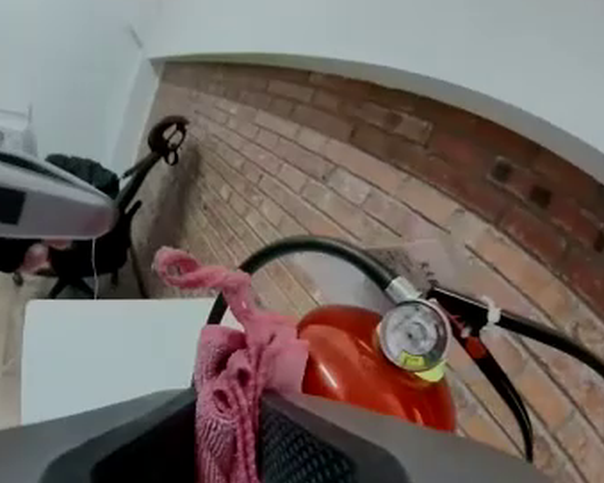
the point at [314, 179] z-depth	71.0 centimeters.
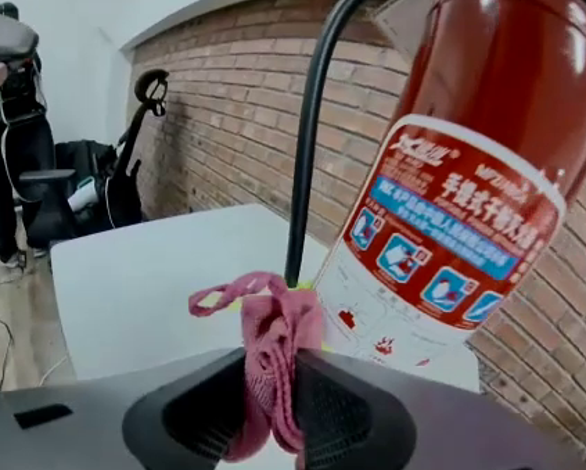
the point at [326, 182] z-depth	57.2 centimeters.
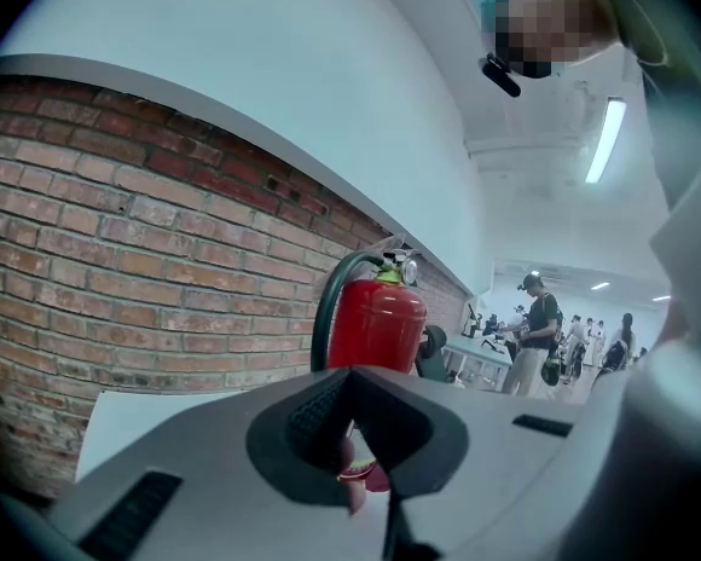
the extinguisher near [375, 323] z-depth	22.0 centimeters.
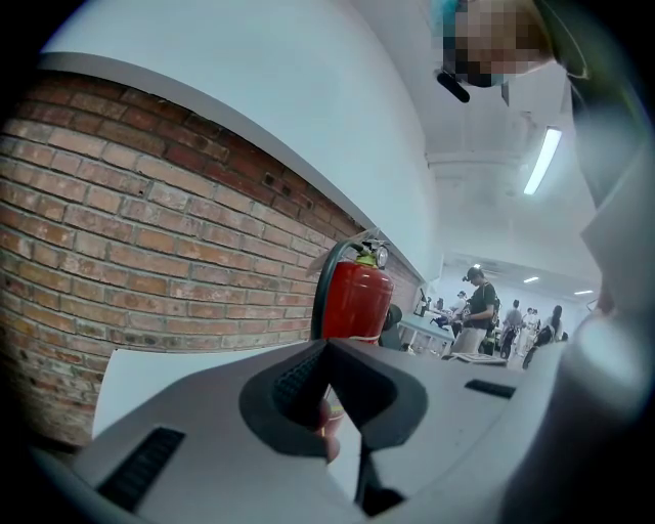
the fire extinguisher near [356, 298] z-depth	23.8 centimeters.
